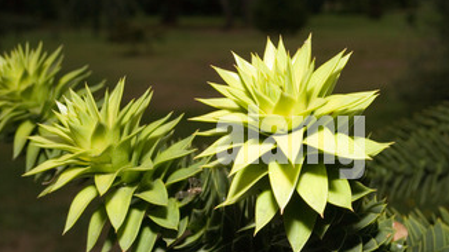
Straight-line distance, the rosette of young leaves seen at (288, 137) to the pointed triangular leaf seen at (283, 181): three centimetres.
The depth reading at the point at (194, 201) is sixty-three centimetres.
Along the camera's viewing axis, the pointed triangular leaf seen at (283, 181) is fifty-three centimetres out.
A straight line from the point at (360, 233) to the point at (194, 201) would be twelve centimetres long.
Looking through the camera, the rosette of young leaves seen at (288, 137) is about fifty-three centimetres away.
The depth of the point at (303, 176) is fifty-four centimetres.
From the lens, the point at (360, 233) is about sixty-one centimetres away.
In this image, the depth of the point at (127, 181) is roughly sixty centimetres.
